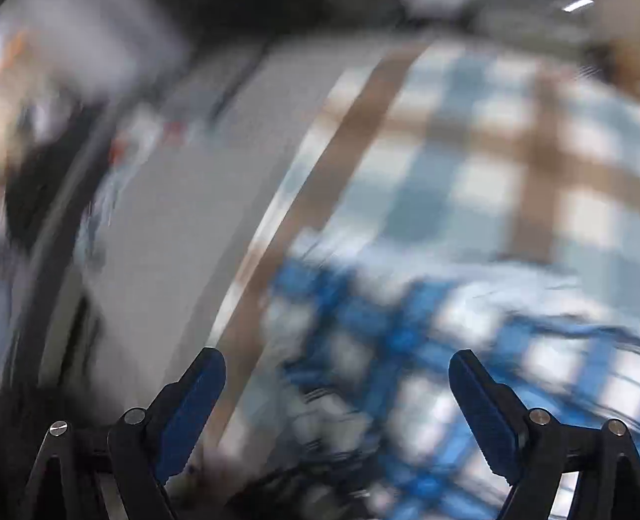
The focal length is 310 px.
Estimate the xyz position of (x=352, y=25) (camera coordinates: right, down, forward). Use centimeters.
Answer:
(15.3, -130.9, 133.5)

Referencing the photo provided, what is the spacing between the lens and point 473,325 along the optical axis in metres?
0.224

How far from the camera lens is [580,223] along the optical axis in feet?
0.748

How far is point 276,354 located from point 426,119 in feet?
1.135

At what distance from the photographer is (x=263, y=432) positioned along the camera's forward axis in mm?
288

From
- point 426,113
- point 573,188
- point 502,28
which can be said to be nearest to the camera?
point 573,188

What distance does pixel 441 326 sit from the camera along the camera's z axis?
0.774 feet

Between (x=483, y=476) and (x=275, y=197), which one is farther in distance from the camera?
(x=275, y=197)

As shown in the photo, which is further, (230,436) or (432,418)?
(230,436)

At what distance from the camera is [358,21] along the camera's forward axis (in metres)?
1.297

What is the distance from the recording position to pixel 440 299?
0.248m

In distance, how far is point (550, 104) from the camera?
290mm

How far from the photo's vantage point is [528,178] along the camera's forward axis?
0.272 metres

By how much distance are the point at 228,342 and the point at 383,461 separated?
0.731 feet

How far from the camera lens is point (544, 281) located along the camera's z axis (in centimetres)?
22.5

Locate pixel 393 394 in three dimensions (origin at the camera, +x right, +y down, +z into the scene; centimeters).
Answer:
(6.0, 11.1, 23.2)

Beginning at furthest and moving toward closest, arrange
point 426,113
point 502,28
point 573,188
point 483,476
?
point 502,28 → point 426,113 → point 573,188 → point 483,476

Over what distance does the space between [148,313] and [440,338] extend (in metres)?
0.408

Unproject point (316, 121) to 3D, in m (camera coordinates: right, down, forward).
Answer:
(-0.007, -0.213, 0.442)

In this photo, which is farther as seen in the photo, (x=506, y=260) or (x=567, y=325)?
(x=506, y=260)

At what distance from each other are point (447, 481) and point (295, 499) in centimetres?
12.1

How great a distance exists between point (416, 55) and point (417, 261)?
0.395 m

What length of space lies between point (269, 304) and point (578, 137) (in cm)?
43.8
